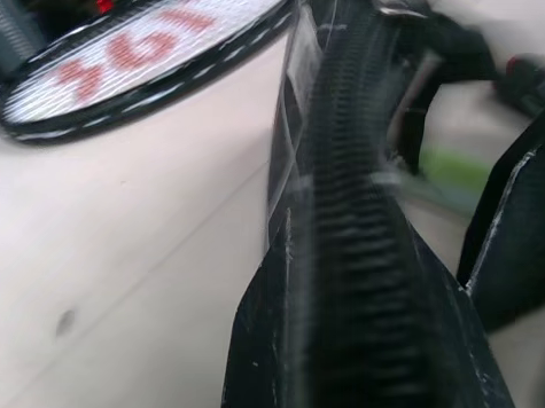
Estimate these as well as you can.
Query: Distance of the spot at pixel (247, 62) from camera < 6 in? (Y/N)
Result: N.
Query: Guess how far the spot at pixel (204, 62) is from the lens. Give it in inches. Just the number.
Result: 13.8
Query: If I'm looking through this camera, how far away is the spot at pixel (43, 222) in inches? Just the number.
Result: 11.1
